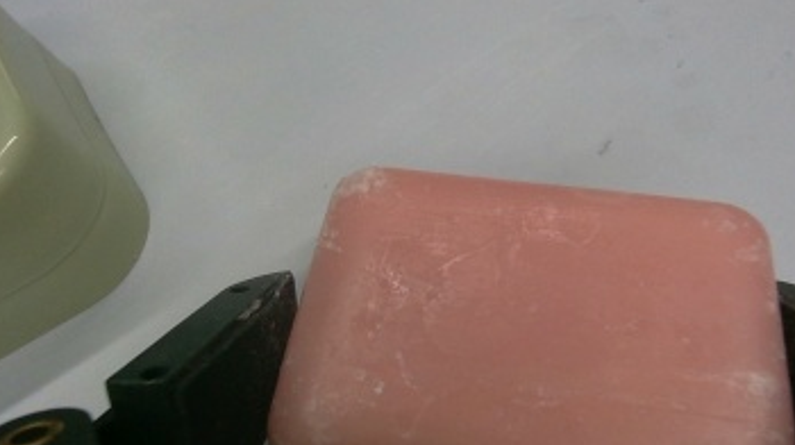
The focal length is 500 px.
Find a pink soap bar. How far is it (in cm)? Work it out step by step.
Position in the image: (541, 359)
Edge pixels: (299, 314), (788, 377)
Apparent span = √((788 - 299)² + (377 - 314)²) = 493 px
Real span ≈ 6.9 cm
Distance from the camera = focal length · real span / apparent span = 500 · 6.9 / 493 = 7.0 cm
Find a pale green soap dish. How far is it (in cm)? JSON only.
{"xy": [42, 210], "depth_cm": 8.9}
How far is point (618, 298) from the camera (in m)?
0.07
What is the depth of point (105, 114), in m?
0.13
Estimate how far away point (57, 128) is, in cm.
9.4
